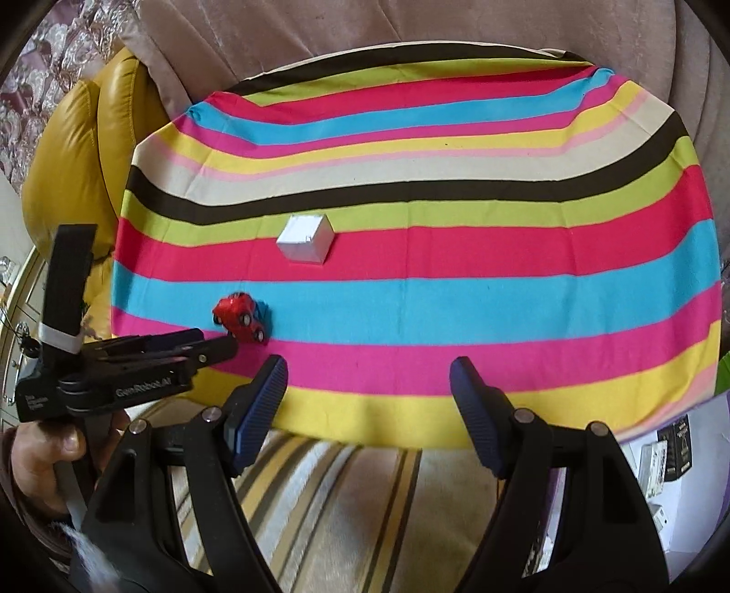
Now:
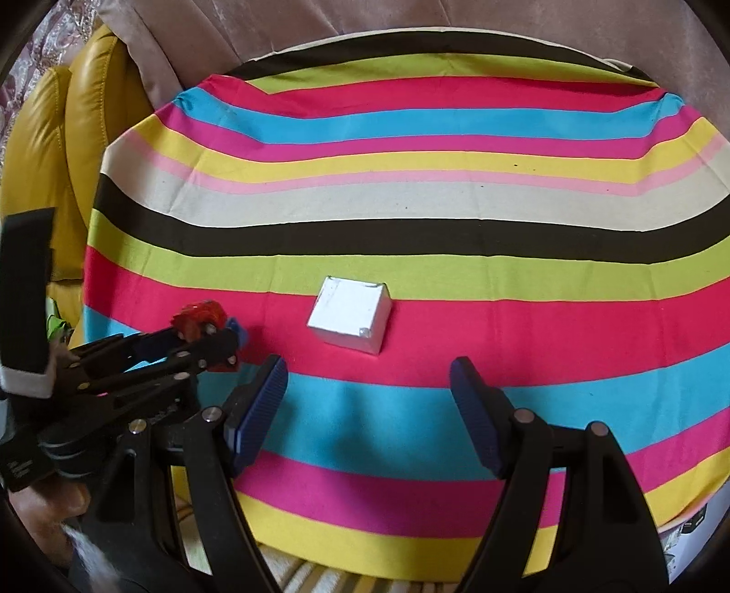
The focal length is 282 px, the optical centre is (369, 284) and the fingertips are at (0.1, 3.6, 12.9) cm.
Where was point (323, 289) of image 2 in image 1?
[288, 223]
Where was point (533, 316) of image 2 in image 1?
[438, 236]
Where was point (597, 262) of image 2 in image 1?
[503, 201]
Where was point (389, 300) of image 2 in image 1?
[332, 232]
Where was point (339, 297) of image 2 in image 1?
[297, 226]
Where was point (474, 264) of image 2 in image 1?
[397, 207]
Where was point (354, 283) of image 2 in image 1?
[307, 217]
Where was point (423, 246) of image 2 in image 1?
[363, 200]
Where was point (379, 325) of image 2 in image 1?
[322, 244]
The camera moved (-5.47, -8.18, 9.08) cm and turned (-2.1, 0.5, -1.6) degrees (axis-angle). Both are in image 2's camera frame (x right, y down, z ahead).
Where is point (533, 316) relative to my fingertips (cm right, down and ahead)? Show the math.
Match in image 1: (438, 236)
Lens distortion: too large to triangulate
Estimated depth ~ 18.6 cm
Right of the camera ~ 12.4 cm
Down from the camera ~ 2.5 cm
Offset = (right, down, depth) - fingertips = (12.4, 2.5, 18.6) - (0.1, 3.6, 12.9) = (12.3, -1.1, 5.7) cm
Is that point where the fingertips would close? no
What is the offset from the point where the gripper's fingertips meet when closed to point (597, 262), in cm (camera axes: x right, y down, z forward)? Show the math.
Match in image 1: (503, 201)
Lens distortion: too large to triangulate
Estimated depth ~ 19.6 cm
Right of the camera ~ 21.0 cm
Down from the camera ~ -2.1 cm
Offset = (right, down, depth) - fingertips = (21.0, -2.1, 19.6) - (0.1, 3.6, 12.9) = (20.9, -5.7, 6.7) cm
Is that point where the fingertips would close? no
